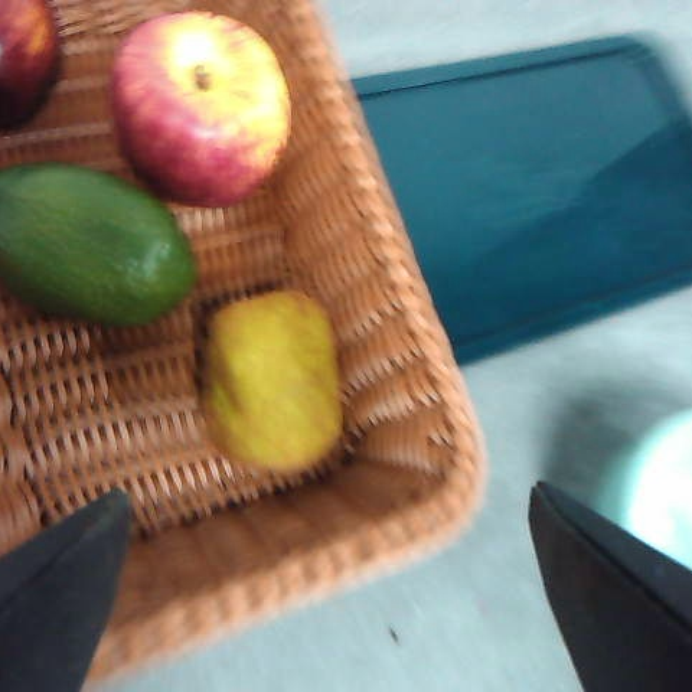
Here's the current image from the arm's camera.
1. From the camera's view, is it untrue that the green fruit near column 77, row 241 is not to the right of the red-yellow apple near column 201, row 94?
no
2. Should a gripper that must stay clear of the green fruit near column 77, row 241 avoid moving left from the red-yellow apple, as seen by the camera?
yes
